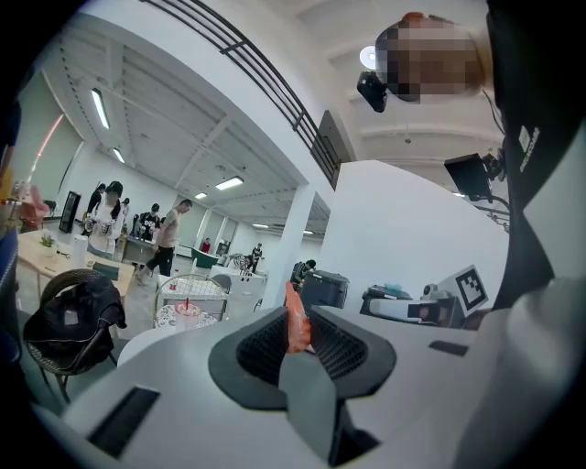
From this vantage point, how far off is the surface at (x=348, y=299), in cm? Maybe 214.0 cm.
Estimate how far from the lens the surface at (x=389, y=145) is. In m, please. That's 3.483 m.
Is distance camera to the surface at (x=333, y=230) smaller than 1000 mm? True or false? false
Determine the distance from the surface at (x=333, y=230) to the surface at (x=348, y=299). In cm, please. 132.7 cm or so.
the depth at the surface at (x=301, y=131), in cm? Estimated at 202.5 cm.
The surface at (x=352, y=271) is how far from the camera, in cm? Somewhere near 227.1 cm.
